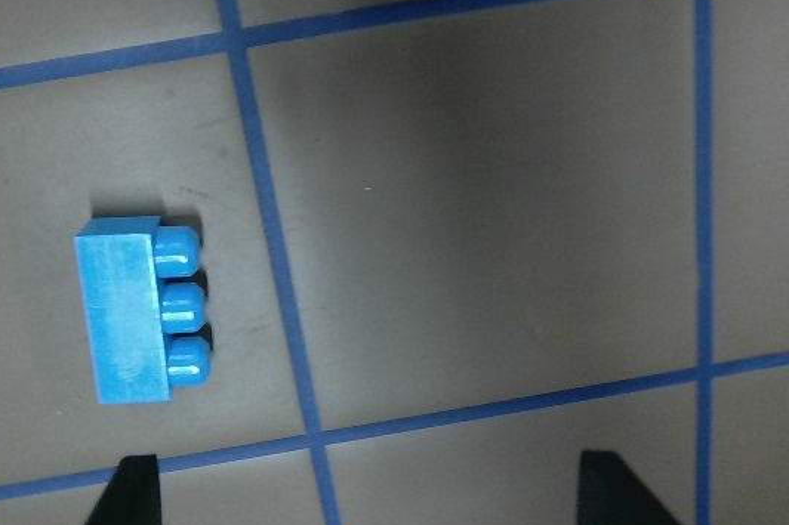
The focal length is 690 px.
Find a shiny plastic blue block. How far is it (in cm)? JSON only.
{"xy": [142, 317], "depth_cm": 35.0}
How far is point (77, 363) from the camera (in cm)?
39.0
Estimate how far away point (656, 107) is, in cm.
36.6
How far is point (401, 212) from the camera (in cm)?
37.4
